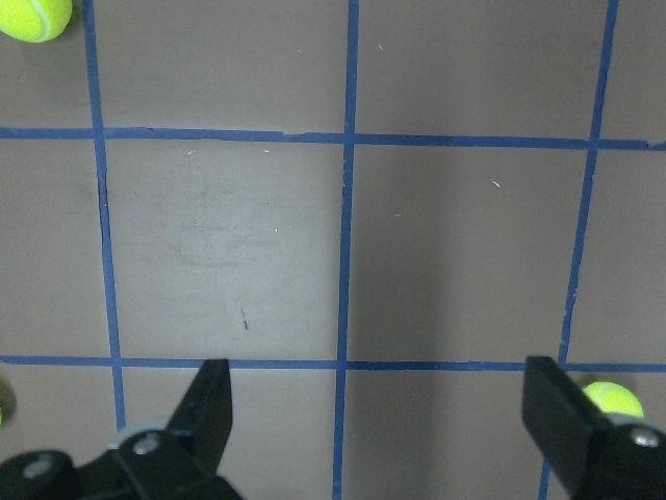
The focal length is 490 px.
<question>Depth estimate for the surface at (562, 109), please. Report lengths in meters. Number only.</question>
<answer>0.469</answer>
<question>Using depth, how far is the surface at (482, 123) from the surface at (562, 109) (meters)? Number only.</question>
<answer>0.078</answer>
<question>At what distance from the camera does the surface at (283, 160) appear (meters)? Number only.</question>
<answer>0.475</answer>
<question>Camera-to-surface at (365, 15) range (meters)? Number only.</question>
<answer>0.446</answer>
